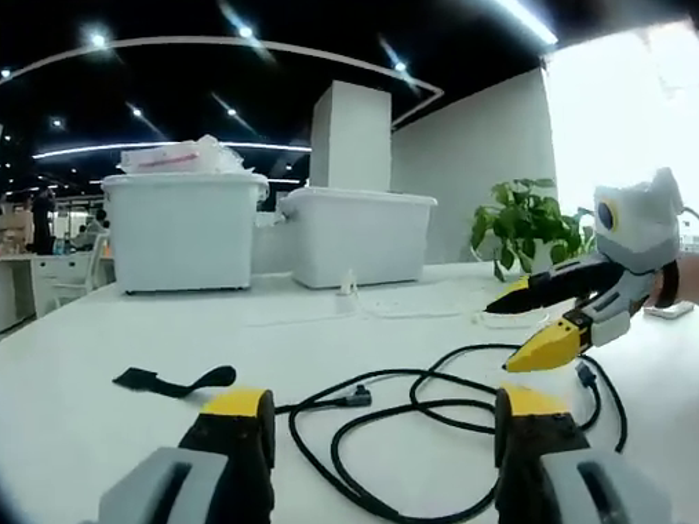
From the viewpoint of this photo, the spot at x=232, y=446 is 2.7 in away.
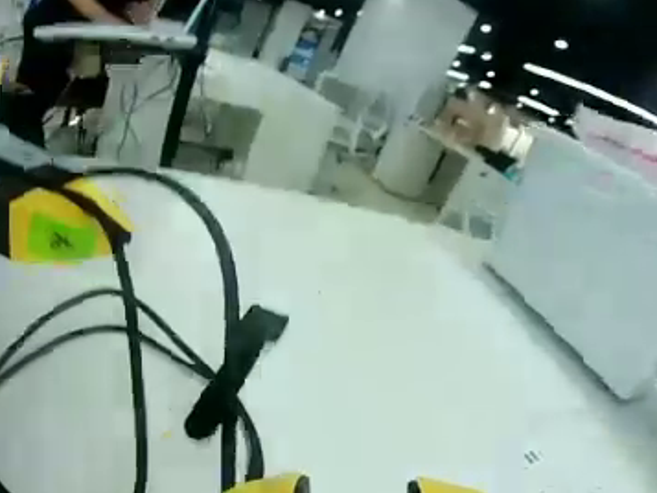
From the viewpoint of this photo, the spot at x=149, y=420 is 7.6 in away.
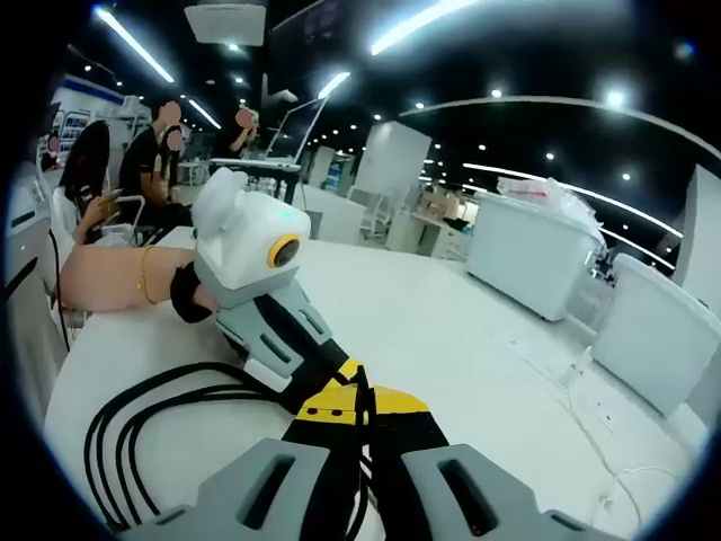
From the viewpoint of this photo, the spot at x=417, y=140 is 186.5 in away.
